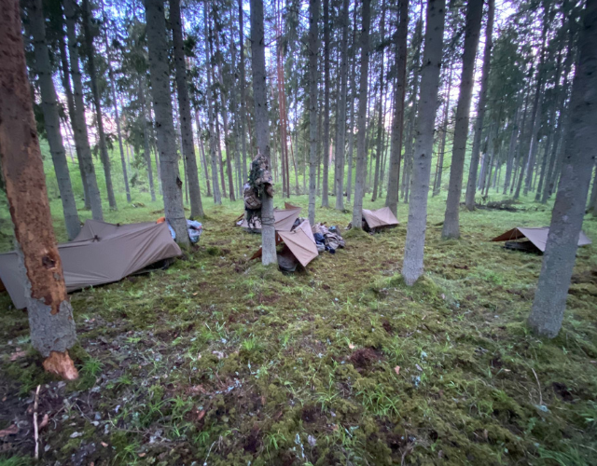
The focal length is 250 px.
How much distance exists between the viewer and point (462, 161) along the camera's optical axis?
781cm

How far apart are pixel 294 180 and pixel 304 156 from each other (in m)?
11.9

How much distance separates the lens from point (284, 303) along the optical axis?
162 inches

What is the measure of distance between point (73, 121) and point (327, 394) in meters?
11.9

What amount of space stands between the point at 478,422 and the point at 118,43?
35.9 feet

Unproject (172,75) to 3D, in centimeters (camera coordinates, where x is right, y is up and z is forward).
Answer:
(-422, 527, 837)

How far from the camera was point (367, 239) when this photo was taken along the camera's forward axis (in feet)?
27.6

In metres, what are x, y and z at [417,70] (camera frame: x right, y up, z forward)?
(5.86, 8.00, 12.29)

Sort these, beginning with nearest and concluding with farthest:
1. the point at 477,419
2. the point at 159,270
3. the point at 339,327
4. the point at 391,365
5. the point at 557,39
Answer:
the point at 477,419
the point at 391,365
the point at 339,327
the point at 159,270
the point at 557,39

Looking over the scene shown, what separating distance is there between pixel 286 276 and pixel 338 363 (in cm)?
260

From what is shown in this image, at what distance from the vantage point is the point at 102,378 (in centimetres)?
241

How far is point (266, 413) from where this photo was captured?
7.13 ft

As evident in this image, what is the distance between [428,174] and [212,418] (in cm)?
423

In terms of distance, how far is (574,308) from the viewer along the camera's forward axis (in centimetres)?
373

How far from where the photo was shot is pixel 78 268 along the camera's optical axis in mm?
4407

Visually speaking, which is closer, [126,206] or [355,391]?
[355,391]

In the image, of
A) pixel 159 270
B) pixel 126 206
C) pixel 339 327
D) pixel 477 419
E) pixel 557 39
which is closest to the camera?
pixel 477 419

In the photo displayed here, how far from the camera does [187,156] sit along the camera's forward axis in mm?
9742

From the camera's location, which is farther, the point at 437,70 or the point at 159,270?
the point at 159,270

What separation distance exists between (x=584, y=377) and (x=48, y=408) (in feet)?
16.4

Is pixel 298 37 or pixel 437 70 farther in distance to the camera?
pixel 298 37

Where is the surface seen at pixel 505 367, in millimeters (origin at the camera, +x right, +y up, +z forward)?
(2278, -1490, 2666)

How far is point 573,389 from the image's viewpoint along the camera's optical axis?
2.34 m
